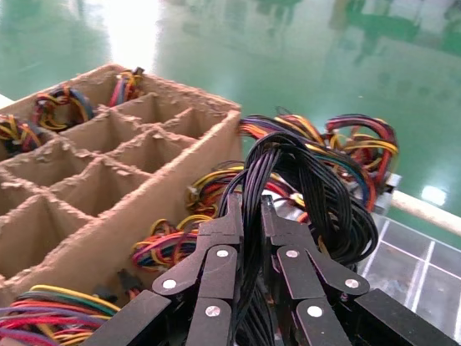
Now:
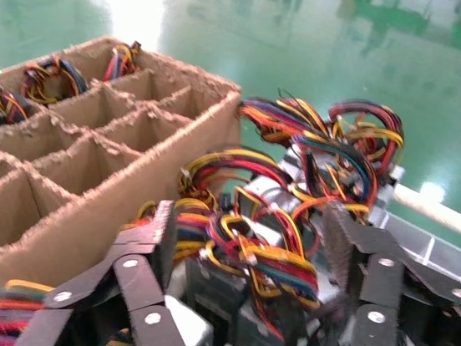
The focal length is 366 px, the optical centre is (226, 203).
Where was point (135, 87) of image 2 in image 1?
[140, 110]
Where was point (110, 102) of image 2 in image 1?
[117, 126]
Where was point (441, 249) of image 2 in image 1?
[441, 251]
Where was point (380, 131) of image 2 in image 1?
[375, 142]
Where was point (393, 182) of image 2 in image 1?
[391, 189]
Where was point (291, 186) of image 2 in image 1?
[292, 197]
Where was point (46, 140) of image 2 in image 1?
[59, 165]
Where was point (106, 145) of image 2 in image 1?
[116, 168]
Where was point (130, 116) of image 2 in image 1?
[137, 138]
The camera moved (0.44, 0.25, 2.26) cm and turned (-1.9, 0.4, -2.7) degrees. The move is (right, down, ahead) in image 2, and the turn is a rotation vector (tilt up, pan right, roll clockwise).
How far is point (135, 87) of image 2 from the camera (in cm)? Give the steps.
Match in image 1: (140, 110)
Lens distortion: small
Without the rotation = (140, 110) rotated by (1.9, -0.4, 2.7) degrees = (141, 93)
Disparity in x = 141 − 135 = 6 px, too small to triangulate
Depth ≈ 55.7 cm
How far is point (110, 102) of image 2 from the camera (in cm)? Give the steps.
Match in image 1: (117, 126)
Lens distortion: small
Without the rotation = (117, 126) rotated by (1.9, -0.4, 2.7) degrees = (117, 108)
Disparity in x = 117 − 110 = 7 px, too small to triangulate
Depth ≈ 51.5 cm
